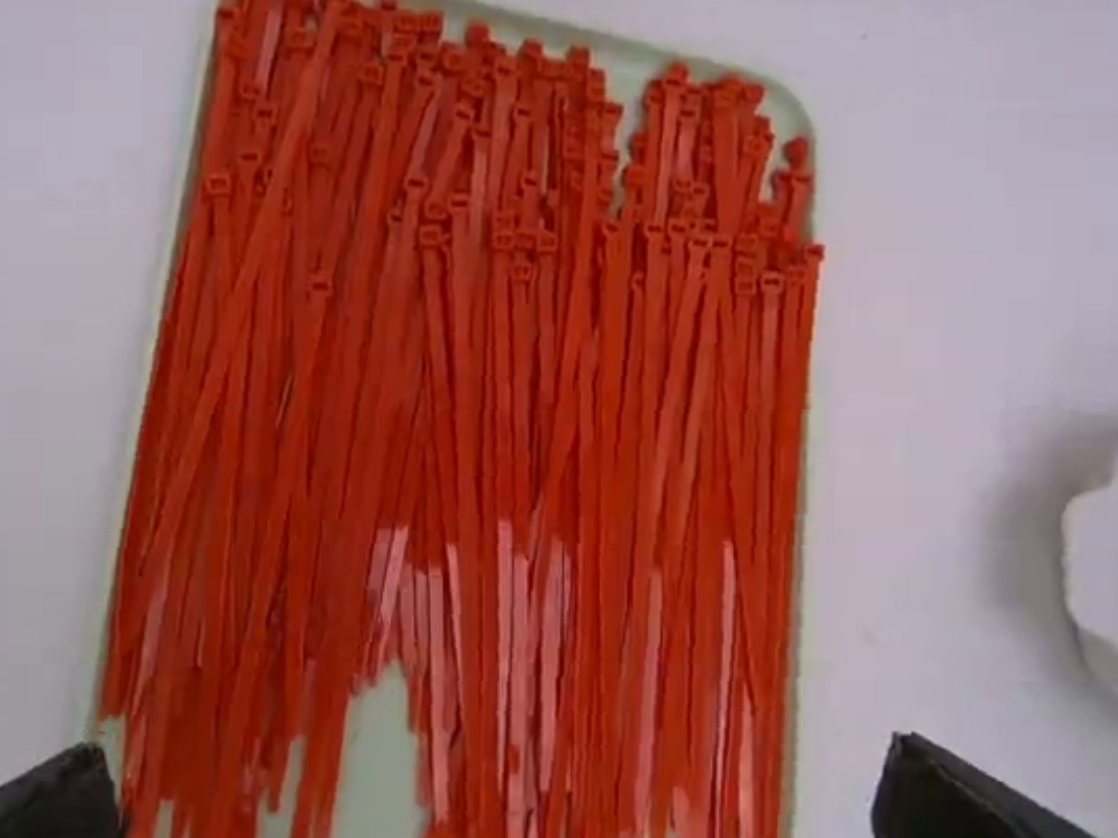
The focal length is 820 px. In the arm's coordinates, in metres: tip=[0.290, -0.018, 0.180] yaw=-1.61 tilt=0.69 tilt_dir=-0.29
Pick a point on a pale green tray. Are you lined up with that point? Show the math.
Pale green tray: pixel (354, 774)
Spot straight below the gripper: (381, 700)
Gap right in the picture ~ -0.010 m
Gap up in the picture ~ -0.026 m
Picture right, in the arm's axes = (cos(yaw), sin(yaw)) = (cos(-1.61), sin(-1.61)) = (-0.039, -0.999)
Picture up, in the arm's axes = (-sin(yaw), cos(yaw)) = (0.999, -0.039)
Move = gap right * picture right + gap up * picture up = -0.010 * (-0.039, -0.999) + (-0.026) * (0.999, -0.039) = (-0.026, 0.011) m
Goal = tip + move = (0.290, -0.018) + (-0.026, 0.011) = (0.264, -0.007) m
Distance to move = sqrt((-0.026)**2 + 0.011**2) = 0.028 m
Lined up (within 0.02 m)? 0.028 >= 0.02, so no
